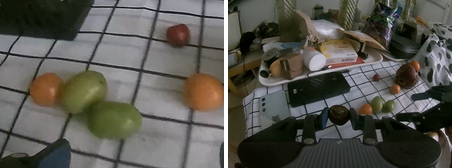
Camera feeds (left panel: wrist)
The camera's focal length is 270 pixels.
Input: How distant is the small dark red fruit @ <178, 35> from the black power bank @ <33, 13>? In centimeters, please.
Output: 15.6 centimeters.
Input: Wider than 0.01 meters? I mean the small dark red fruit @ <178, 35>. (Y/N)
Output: Y.
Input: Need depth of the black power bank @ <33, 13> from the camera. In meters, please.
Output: 0.270 meters.
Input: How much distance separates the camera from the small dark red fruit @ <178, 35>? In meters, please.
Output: 0.235 meters.
